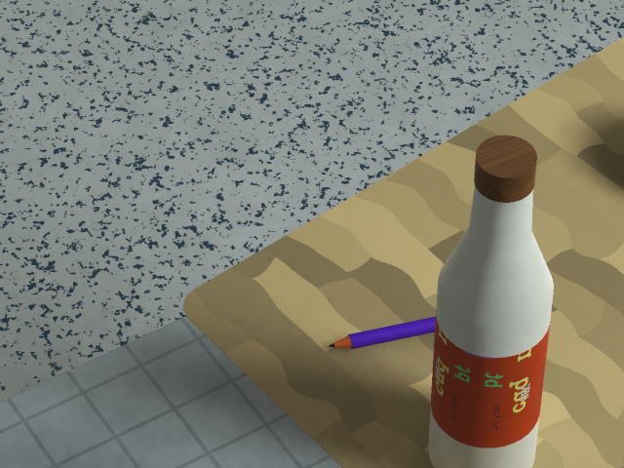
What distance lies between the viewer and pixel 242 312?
135.0 centimetres

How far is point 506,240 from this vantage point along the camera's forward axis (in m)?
1.132

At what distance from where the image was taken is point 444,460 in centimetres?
125.4

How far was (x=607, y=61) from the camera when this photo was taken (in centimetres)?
150.2

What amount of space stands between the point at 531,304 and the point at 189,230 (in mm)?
1348

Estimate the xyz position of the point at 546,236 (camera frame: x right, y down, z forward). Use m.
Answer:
(0.143, 0.001, 1.393)

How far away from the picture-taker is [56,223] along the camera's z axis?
8.172ft

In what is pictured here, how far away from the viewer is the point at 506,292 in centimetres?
114.9

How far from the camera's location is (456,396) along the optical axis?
120.7cm

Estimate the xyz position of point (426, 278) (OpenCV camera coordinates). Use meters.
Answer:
(0.069, 0.027, 1.369)

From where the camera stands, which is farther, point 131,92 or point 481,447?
point 131,92

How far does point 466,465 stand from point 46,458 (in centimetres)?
23.5

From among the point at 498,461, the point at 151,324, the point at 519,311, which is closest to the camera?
the point at 519,311

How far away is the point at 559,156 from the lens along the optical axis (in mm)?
1441

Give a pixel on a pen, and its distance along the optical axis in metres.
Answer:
(387, 333), 1.328 metres

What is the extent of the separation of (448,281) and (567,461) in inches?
6.51

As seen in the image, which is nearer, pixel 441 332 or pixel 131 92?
pixel 441 332

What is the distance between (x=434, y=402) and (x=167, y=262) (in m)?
1.237
